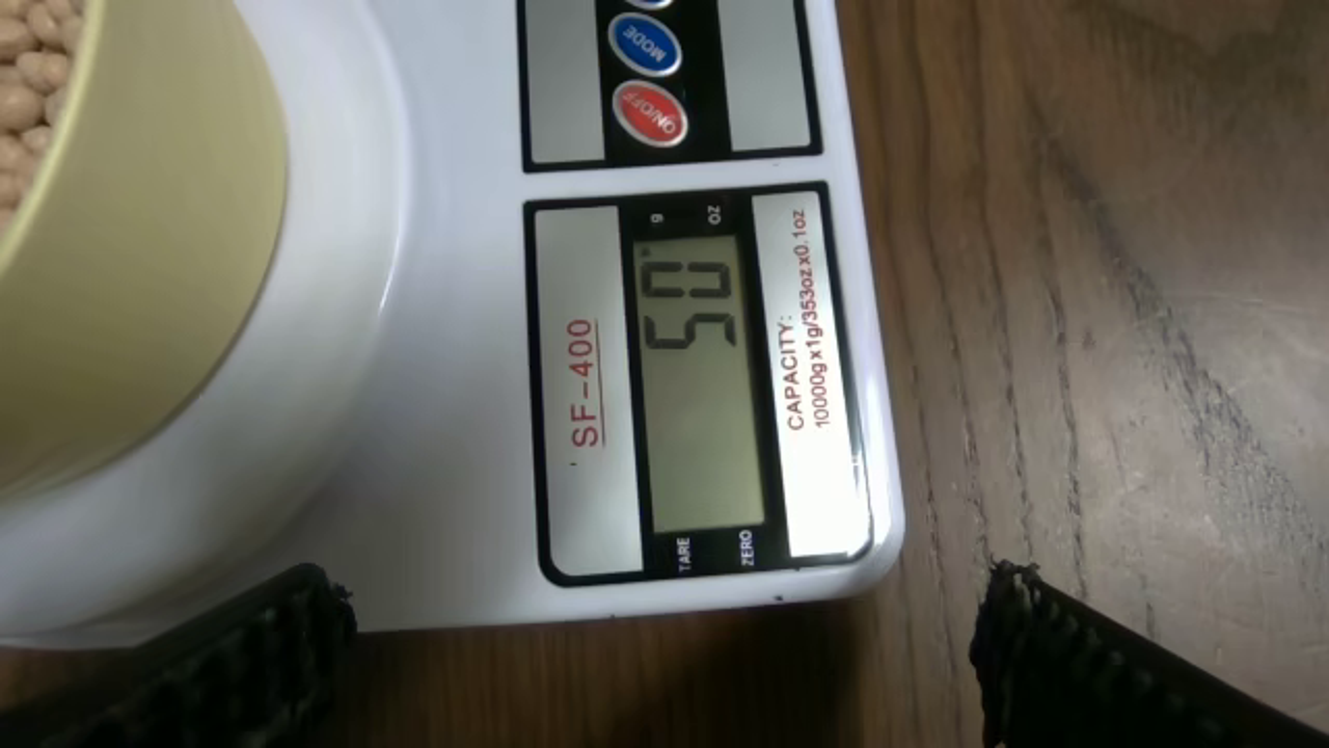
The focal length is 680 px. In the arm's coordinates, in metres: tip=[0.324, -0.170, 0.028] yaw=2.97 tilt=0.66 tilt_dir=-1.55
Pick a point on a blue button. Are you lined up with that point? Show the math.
Blue button: at (644, 42)
Going straight down, the gripper lands at: (675, 598)
Offset right in the picture: about -0.007 m
Offset up in the picture: about 0.102 m
Picture right, in the arm's axes = (cos(yaw), sin(yaw)) = (cos(2.97), sin(2.97)) = (-0.985, 0.171)
Picture up, in the arm's axes = (-sin(yaw), cos(yaw)) = (-0.171, -0.985)
Move = offset right * picture right + offset up * picture up = -0.007 * (-0.985, 0.171) + 0.102 * (-0.171, -0.985) = (-0.011, -0.102) m
Target = tip + move = (0.324, -0.170) + (-0.011, -0.102) = (0.313, -0.272) m
Distance to move = sqrt((-0.011)^2 + (-0.102)^2) = 0.103 m
Lined up (within 0.02 m)? 0.103 >= 0.02, so no
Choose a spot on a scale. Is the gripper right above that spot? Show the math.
Scale: at (555, 362)
Going straight down, the gripper lands at: (675, 598)
Offset right in the picture: about -0.021 m
Offset up in the picture: about 0.040 m
Picture right, in the arm's axes = (cos(yaw), sin(yaw)) = (cos(2.97), sin(2.97)) = (-0.985, 0.171)
Picture up, in the arm's axes = (-sin(yaw), cos(yaw)) = (-0.171, -0.985)
Move = offset right * picture right + offset up * picture up = -0.021 * (-0.985, 0.171) + 0.040 * (-0.171, -0.985) = (0.014, -0.043) m
Target = tip + move = (0.324, -0.170) + (0.014, -0.043) = (0.338, -0.213) m
Distance to move = sqrt(0.014^2 + (-0.043)^2) = 0.045 m
Lined up (within 0.02 m)? 0.045 >= 0.02, so no
